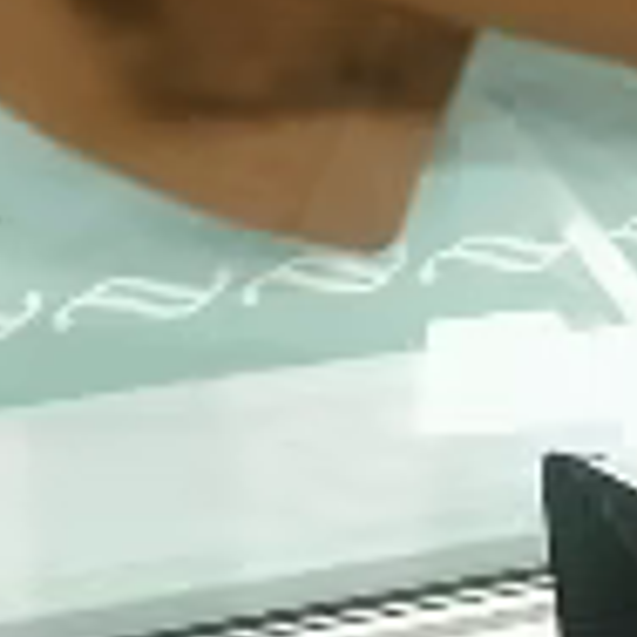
I need to know which of pixel (348, 579) and pixel (105, 206) is farther from the camera.
pixel (348, 579)
If I'm looking through this camera, how far away is pixel (247, 355) in meters? Digits only.
0.305
Camera-to-pixel (538, 559) range in meters? Digits only.
0.346
